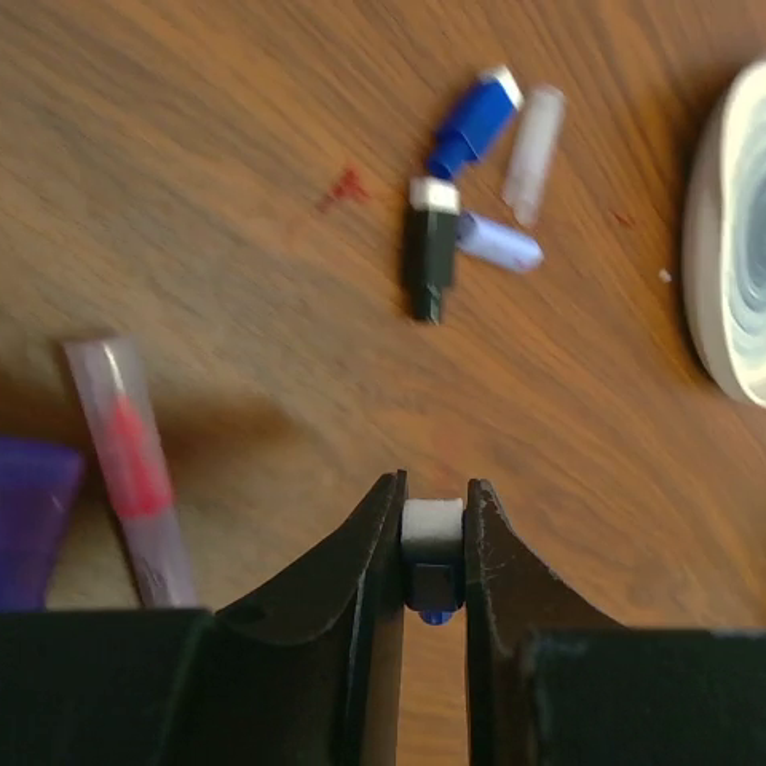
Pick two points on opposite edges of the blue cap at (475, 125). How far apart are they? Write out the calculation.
Actual size: about 1.5 cm
Edge pixels: (453, 109), (494, 140)
Size in pixels = sqrt((494 - 453)^2 + (140 - 109)^2) = 51 px
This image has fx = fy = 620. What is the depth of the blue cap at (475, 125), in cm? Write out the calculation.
Depth = focal length * actual size / size in pixels = 620 * 1.5 / 51 = 18.2 cm
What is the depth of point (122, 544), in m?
0.142
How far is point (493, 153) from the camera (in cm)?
20.3
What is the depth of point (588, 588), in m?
0.288
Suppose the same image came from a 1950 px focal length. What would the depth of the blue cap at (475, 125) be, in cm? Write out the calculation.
Depth = focal length * actual size / size in pixels = 1950 * 1.5 / 51 = 57.4 cm
